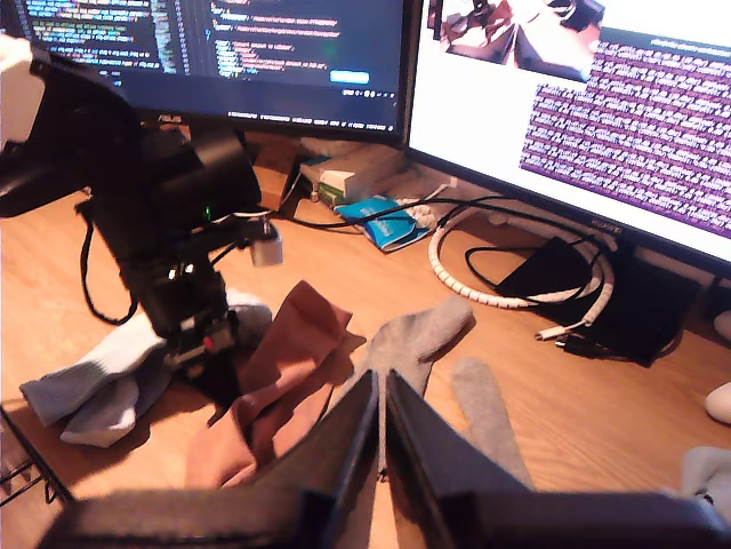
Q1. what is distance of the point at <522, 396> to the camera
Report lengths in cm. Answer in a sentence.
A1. It's about 49.7 centimeters away.

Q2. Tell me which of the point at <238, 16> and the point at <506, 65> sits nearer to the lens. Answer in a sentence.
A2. I'd say the point at <506, 65>.

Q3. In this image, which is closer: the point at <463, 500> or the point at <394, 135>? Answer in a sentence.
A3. That would be the point at <463, 500>.

